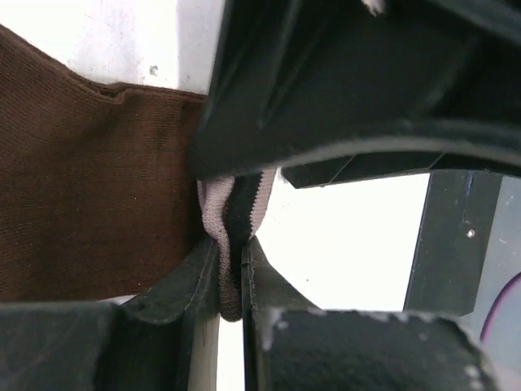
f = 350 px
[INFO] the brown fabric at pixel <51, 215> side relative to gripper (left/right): left
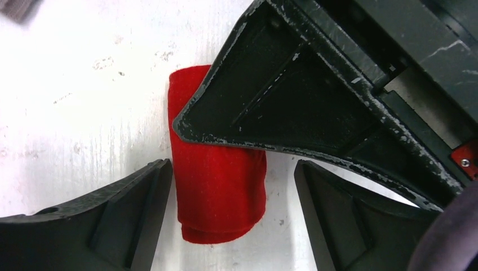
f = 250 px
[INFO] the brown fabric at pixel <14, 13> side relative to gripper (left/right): left
